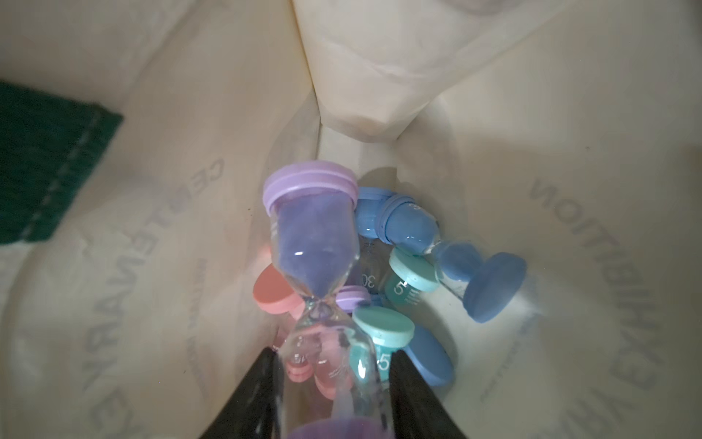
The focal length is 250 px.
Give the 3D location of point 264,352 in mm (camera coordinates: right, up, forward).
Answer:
(-27, -46, 91)

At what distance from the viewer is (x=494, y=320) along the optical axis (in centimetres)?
15.8

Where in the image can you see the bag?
(494,113)

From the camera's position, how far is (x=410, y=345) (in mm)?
178

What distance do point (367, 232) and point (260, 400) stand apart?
161 millimetres

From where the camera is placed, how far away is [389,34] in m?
0.078

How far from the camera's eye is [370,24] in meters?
0.076

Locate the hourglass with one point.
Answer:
[315,235]

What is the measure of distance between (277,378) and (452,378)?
0.148 m

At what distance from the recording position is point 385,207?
8.25 inches

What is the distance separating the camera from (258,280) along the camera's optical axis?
0.158 meters

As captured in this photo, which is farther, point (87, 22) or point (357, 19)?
point (357, 19)

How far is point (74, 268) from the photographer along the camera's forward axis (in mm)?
72

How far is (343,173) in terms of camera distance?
98 millimetres

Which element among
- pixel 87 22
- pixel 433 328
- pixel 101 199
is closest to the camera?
pixel 87 22

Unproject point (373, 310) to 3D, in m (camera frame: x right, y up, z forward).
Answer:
(0.025, -0.062, 0.183)

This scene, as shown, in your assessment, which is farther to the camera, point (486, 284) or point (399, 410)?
point (486, 284)

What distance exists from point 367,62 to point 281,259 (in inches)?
3.06

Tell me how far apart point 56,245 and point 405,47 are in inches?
4.52
